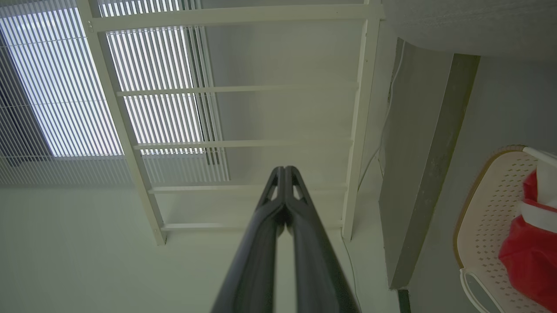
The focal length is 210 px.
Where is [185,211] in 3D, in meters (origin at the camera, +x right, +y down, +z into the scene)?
(-0.454, 0.277, 1.015)

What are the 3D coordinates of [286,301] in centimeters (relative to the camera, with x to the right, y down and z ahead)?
(3.3, 60.2, 85.0)

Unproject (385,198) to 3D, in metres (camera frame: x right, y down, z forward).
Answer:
(0.465, 0.189, 0.910)

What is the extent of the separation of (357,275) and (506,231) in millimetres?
618

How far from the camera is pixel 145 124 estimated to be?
94.4 cm

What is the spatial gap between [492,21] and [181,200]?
1150 millimetres

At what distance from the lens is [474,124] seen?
53.4 centimetres

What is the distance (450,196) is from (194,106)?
0.996 metres

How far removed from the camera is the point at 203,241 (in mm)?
981

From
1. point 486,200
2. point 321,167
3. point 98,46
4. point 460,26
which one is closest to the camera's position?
point 460,26

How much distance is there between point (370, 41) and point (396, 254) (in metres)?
0.782

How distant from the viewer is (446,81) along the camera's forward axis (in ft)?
1.760

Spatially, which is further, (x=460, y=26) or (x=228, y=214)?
(x=228, y=214)

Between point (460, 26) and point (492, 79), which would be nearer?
point (460, 26)

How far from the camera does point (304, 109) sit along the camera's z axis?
988mm

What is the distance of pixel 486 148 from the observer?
0.500m

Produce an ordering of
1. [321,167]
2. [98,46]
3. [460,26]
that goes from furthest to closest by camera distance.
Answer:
[321,167], [98,46], [460,26]

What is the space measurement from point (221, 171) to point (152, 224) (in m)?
0.385

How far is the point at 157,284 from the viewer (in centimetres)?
90.0

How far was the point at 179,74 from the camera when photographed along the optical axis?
0.858m

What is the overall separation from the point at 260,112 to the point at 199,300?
2.834 feet

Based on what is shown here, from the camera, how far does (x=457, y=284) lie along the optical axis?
0.592 metres

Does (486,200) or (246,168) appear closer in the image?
(486,200)
